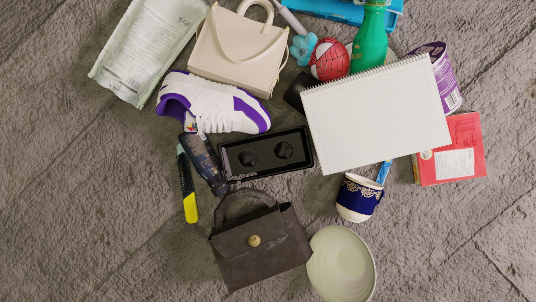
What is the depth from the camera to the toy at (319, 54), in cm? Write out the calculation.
Edges: (290, 53), (348, 54)
Actual span across the view ~ 11.9 cm
Span in the image = sqrt((348 - 290)**2 + (54 - 53)**2) = 58 px
Focal length ~ 380 px
Distance = focal length * actual span / span in the image = 380 * 11.9 / 58 = 78.0 cm
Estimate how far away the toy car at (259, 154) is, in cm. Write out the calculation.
Edges: (220, 164), (310, 145)
Actual span across the view ~ 19.8 cm
Span in the image = sqrt((310 - 220)**2 + (164 - 145)**2) = 92 px
Distance = focal length * actual span / span in the image = 380 * 19.8 / 92 = 81.8 cm
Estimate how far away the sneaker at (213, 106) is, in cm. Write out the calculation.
Edges: (158, 93), (270, 127)
Actual span across the view ~ 24.0 cm
Span in the image = sqrt((270 - 158)**2 + (127 - 93)**2) = 117 px
Distance = focal length * actual span / span in the image = 380 * 24.0 / 117 = 77.9 cm
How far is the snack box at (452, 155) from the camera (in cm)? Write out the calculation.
Edges: (411, 155), (483, 144)
Actual span across the view ~ 15.8 cm
Span in the image = sqrt((483 - 411)**2 + (155 - 144)**2) = 73 px
Distance = focal length * actual span / span in the image = 380 * 15.8 / 73 = 82.2 cm
